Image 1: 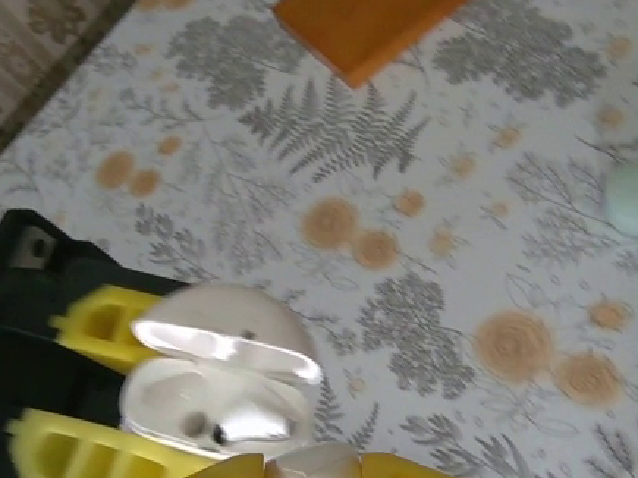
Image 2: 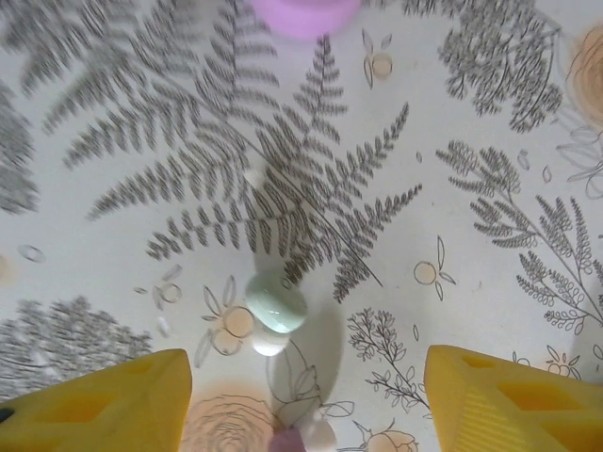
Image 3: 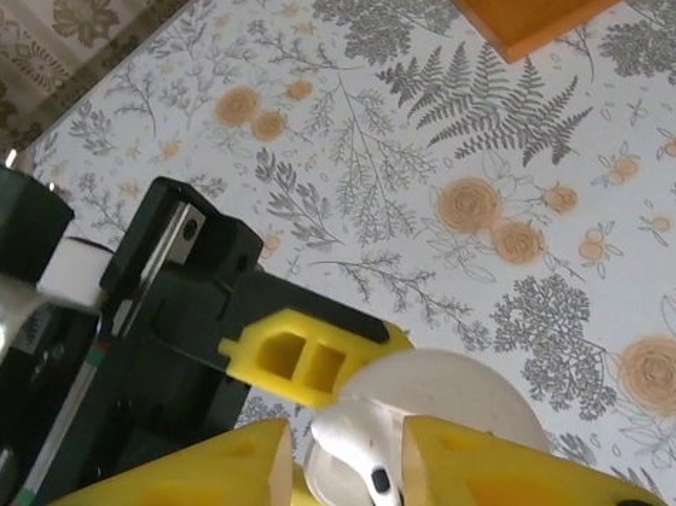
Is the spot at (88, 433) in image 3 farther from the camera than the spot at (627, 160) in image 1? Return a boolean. false
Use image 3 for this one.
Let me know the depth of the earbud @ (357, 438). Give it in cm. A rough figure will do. 11 cm
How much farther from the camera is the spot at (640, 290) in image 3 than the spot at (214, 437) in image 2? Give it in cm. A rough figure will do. 19 cm
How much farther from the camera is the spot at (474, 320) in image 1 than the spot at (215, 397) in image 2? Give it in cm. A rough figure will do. 21 cm
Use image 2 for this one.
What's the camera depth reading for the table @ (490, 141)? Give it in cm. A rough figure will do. 13 cm
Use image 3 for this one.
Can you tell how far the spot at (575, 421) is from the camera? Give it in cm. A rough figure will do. 30 cm
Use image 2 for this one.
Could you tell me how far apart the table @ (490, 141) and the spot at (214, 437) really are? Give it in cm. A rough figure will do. 14 cm
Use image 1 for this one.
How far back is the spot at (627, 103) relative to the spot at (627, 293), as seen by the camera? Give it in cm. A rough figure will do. 5 cm
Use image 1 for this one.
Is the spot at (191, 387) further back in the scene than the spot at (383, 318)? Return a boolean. false
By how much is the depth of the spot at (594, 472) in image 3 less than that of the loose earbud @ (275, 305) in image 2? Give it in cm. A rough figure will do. 5 cm
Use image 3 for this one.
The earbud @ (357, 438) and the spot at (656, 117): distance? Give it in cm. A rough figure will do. 34 cm
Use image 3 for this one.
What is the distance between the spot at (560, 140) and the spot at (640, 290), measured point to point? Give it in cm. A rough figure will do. 11 cm
